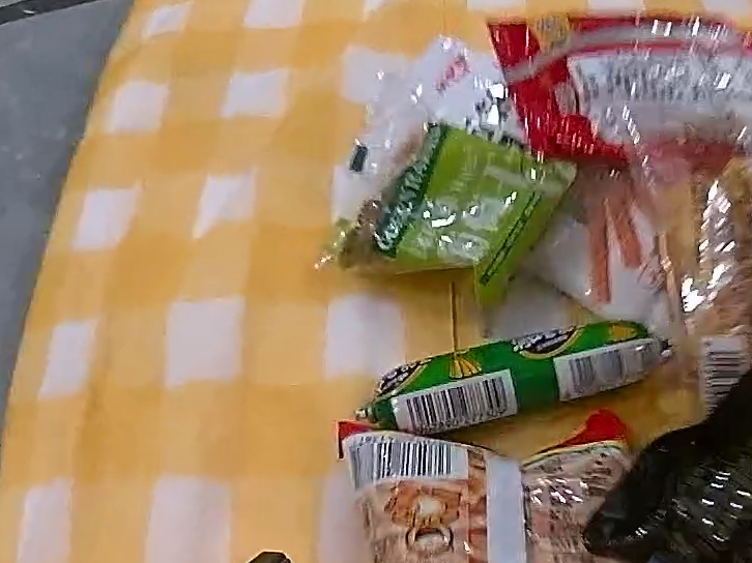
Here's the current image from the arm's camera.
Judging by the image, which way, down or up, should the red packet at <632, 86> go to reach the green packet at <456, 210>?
down

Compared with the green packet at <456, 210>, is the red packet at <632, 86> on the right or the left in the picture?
right

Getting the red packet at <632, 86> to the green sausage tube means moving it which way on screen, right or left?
left

